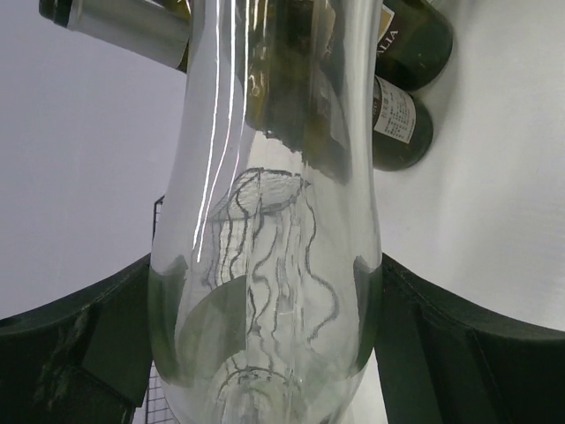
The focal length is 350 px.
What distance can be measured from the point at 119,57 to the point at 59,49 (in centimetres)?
8.3

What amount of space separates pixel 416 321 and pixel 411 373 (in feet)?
0.053

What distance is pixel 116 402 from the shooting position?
97 millimetres

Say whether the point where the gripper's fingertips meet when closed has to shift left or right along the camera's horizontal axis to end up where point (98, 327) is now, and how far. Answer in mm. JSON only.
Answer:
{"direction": "left", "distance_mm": 41}

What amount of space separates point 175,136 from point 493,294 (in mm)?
559

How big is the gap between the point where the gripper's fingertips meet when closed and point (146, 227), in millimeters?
539

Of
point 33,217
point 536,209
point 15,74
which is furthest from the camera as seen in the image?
point 33,217

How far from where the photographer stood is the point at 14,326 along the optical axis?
0.239ft

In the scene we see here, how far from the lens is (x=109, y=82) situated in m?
0.558

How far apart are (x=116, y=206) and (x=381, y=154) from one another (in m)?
0.479

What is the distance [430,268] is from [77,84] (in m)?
0.565

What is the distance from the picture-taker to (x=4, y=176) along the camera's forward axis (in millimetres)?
499

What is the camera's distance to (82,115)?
21.39 inches

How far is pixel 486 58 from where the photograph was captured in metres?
0.281

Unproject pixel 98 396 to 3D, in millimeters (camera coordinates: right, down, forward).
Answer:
(-48, 46, 88)

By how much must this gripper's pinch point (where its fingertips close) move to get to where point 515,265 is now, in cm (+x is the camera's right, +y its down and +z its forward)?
(17.4, 1.7, 10.0)

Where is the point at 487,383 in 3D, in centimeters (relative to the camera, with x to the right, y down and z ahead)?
(3.6, 3.0, 6.0)

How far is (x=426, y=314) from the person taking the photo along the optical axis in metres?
0.085

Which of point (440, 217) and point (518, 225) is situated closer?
point (518, 225)

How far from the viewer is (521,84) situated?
25.9cm

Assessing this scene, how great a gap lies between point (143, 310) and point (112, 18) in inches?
5.89

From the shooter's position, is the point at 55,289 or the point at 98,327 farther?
the point at 55,289

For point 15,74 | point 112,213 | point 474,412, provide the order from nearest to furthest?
point 474,412
point 15,74
point 112,213

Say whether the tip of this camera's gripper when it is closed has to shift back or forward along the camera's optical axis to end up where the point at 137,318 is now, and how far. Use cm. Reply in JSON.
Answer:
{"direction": "back", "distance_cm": 3.8}

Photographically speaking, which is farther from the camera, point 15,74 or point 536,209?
point 15,74

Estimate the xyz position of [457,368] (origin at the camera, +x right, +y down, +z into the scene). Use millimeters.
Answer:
(36, 31, 70)

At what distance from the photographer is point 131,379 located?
107 millimetres
